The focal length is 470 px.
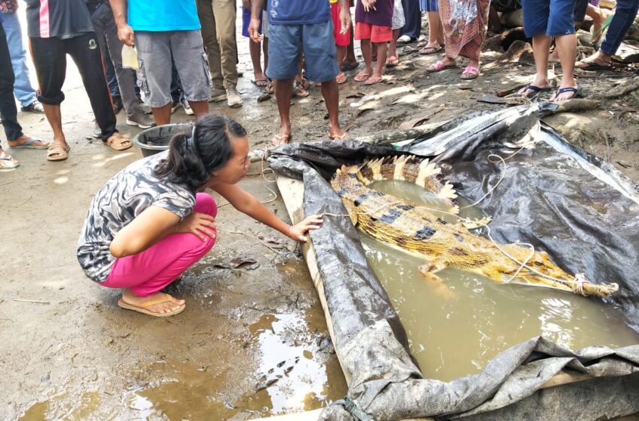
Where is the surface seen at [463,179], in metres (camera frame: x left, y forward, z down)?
(-1.16, 3.75, -0.25)

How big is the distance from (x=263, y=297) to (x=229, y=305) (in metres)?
0.19

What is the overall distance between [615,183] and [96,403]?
10.9 feet

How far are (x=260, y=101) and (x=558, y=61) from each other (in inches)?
151

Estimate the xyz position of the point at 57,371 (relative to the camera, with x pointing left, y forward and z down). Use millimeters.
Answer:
(1248, 2221, 767)

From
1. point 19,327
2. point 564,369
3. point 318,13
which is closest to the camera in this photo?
point 564,369

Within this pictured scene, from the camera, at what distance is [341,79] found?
21.7ft

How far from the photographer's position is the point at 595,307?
8.28 feet

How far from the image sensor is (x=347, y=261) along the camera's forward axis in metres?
2.47

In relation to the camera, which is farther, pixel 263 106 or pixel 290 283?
pixel 263 106

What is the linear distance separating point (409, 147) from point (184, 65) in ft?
7.03

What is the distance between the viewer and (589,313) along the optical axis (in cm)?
252

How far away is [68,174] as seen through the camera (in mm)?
4328

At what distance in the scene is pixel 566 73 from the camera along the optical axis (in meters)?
4.42

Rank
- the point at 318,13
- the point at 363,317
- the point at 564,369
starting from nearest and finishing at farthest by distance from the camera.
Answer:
the point at 564,369 → the point at 363,317 → the point at 318,13

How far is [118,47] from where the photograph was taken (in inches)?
206

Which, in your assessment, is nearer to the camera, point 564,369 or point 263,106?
point 564,369

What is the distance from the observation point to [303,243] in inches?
111

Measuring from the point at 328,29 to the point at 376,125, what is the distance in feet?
4.00

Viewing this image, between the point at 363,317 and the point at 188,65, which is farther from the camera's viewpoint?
the point at 188,65

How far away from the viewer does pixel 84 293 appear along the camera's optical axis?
2743 mm

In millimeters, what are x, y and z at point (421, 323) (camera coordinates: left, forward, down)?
(-548, 2514, 611)

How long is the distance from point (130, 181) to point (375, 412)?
1547 millimetres
